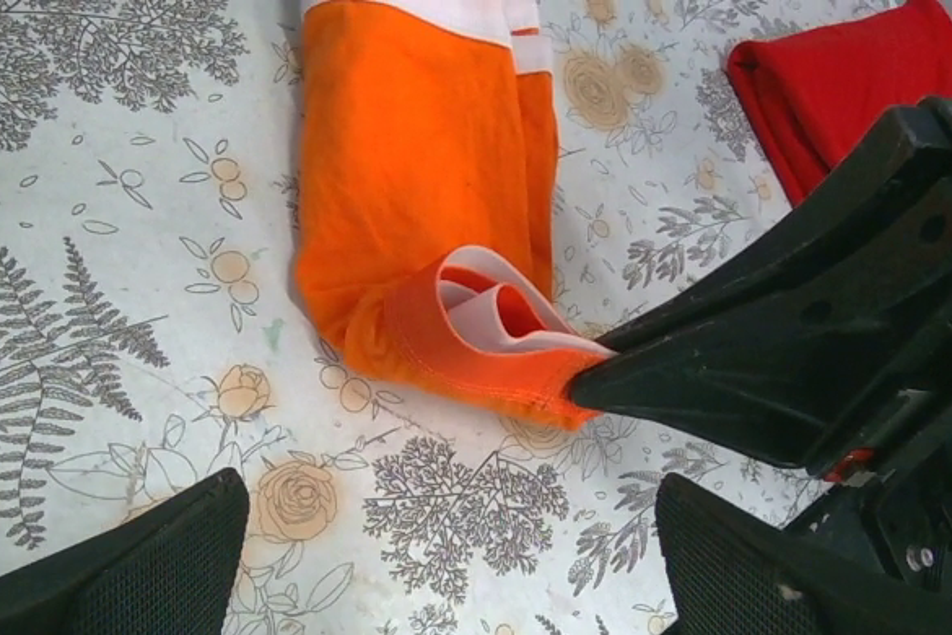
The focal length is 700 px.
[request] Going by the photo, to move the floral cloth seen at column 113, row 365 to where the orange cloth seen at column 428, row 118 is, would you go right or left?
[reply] right
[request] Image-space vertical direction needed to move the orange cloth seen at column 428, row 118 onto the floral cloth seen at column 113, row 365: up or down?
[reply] down
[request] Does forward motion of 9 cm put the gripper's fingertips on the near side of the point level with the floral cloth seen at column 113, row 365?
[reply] No.
